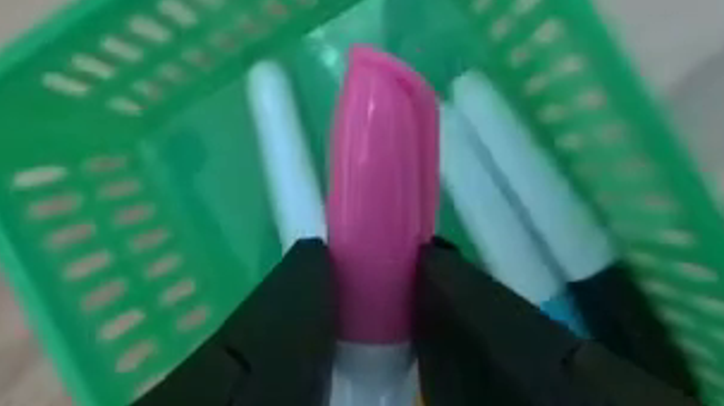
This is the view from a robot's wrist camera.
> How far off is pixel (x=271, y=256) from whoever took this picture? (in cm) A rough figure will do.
19 centimeters
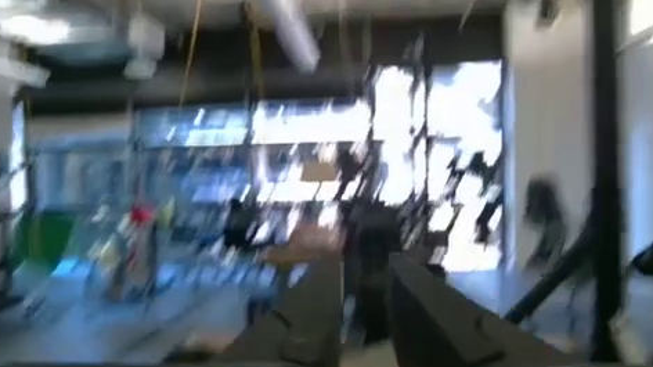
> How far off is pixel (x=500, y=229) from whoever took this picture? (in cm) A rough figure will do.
400 centimeters
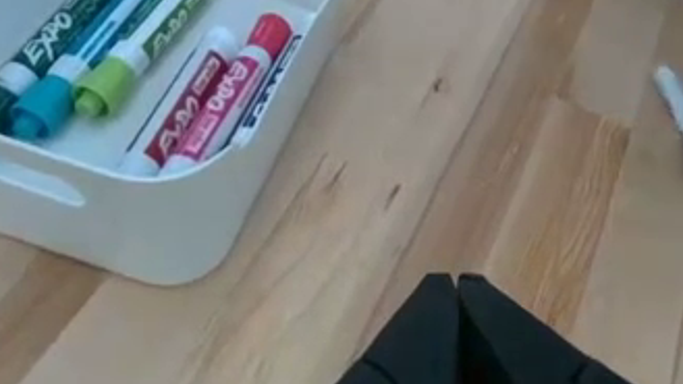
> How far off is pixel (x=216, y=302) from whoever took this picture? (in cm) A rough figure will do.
27 centimeters
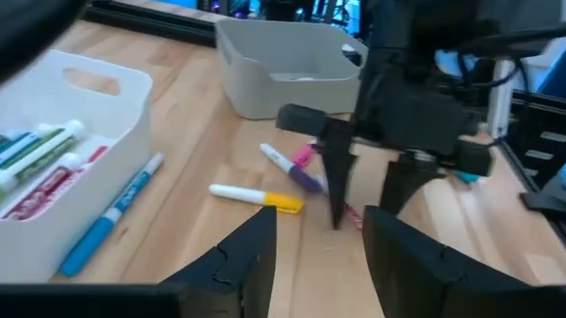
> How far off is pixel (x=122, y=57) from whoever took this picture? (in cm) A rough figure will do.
49 centimeters
